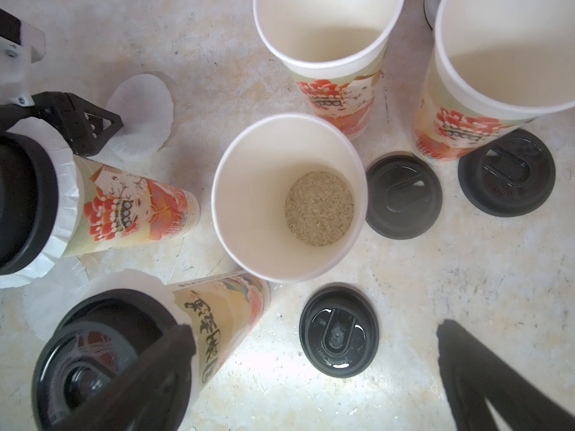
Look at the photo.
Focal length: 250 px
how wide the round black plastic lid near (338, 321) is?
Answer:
about 8.7 centimeters
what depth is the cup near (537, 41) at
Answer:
about 14.2 centimeters
